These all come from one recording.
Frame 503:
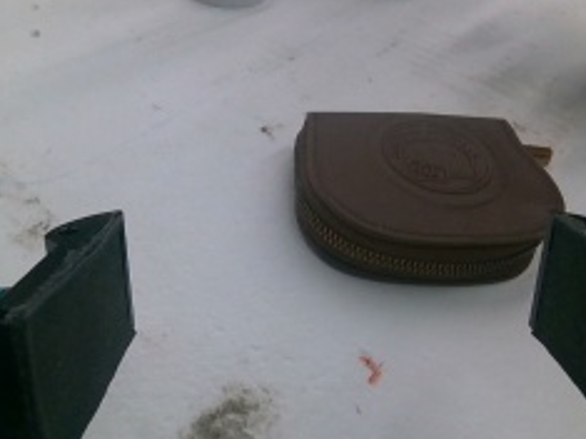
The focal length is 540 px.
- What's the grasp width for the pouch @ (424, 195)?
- 10.9 cm
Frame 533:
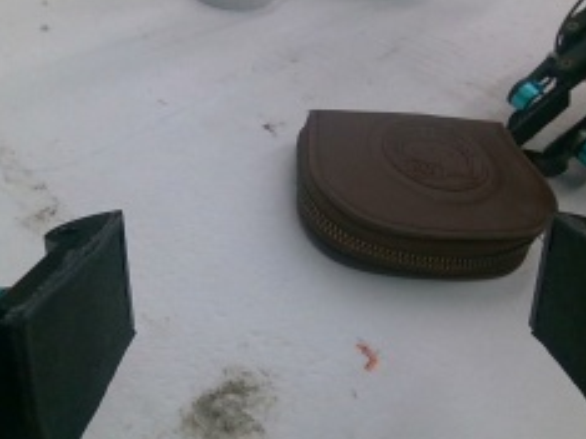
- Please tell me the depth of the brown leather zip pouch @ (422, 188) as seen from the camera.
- 21.6 cm
